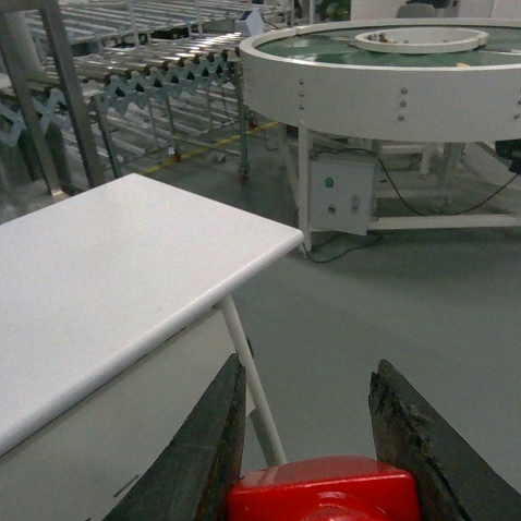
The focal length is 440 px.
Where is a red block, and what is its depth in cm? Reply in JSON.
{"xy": [325, 492], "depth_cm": 6.9}
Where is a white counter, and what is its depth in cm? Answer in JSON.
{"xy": [55, 283], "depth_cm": 64.2}
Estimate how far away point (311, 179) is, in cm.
179.9
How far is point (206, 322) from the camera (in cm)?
68.6
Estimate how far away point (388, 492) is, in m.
0.078
